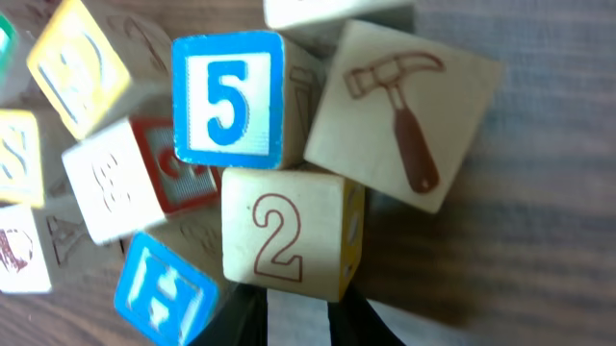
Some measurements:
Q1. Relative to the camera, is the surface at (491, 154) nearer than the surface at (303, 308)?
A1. Yes

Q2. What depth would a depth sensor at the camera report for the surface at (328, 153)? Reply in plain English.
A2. From where the picture was taken, the surface at (328, 153) is about 68 mm away.

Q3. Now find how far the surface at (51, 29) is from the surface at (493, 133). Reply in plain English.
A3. As the crow flies, the surface at (493, 133) to the surface at (51, 29) is 129 mm.

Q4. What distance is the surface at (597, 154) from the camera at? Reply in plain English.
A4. The camera sees the surface at (597, 154) at a depth of 75 mm.

